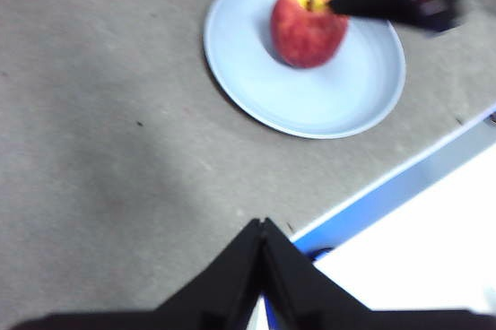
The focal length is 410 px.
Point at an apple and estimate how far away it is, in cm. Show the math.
Pixel: (308, 32)
Opposite edges: (273, 7), (341, 41)
Span in the image = √((341 - 273)² + (41 - 7)²) = 76 px
Actual span ≈ 6.9 cm
Distance = focal length · actual span / span in the image = 410 · 6.9 / 76 = 37.2 cm
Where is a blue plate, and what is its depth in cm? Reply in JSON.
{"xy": [335, 99], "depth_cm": 39.9}
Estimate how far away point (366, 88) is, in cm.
41.0
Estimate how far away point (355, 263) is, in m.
0.342
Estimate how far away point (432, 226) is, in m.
0.364
